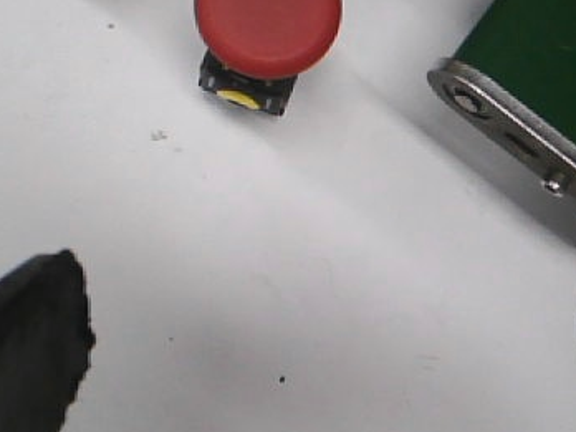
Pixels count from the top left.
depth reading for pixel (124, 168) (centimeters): 27.6
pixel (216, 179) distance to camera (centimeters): 27.9
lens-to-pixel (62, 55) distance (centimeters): 27.6
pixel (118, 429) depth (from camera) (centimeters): 27.3
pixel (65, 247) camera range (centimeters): 27.4
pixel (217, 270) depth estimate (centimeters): 27.8
